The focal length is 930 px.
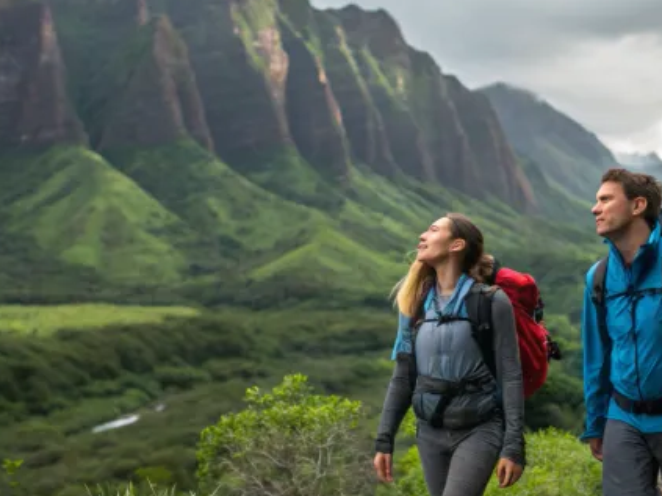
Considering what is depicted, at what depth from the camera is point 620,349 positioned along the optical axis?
5147mm

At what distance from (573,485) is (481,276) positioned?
23.3ft

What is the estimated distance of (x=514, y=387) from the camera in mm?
5554

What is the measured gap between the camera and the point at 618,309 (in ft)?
17.0

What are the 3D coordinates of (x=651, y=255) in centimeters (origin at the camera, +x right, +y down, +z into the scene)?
(180, 4, 509)

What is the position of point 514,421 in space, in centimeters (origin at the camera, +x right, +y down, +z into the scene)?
(110, 105, 547)

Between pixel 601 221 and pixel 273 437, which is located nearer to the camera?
pixel 601 221

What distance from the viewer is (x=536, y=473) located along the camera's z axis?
497 inches

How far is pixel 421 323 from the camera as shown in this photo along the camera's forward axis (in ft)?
19.6

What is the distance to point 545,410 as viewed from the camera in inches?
1514

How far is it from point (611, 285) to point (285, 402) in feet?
34.9

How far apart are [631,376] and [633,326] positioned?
11.1 inches

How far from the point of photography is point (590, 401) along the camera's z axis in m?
5.41

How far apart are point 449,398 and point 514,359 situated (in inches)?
18.3

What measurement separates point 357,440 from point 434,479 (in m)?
12.4

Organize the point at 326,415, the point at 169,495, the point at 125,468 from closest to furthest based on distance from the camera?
the point at 169,495
the point at 326,415
the point at 125,468

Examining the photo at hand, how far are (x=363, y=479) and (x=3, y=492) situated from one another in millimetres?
61660

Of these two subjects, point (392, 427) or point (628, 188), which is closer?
point (628, 188)

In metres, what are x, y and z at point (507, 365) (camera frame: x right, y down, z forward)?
(1.09, 0.72, 5.60)

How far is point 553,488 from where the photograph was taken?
11.7 m

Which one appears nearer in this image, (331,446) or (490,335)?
(490,335)

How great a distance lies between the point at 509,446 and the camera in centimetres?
540

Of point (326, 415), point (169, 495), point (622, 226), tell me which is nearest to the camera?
point (622, 226)
